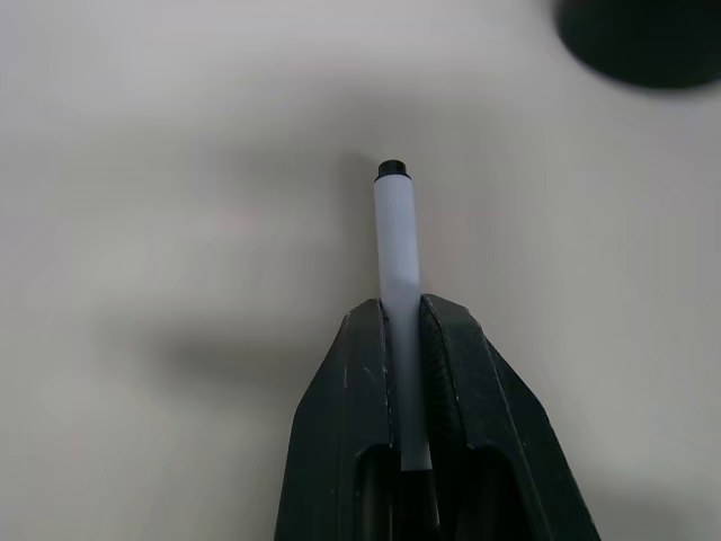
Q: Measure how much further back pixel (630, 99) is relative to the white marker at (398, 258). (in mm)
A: 37
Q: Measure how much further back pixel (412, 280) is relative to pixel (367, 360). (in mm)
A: 22
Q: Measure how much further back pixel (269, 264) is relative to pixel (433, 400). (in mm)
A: 31
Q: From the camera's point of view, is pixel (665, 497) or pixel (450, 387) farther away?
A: pixel (665, 497)
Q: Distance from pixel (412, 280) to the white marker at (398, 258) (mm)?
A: 5
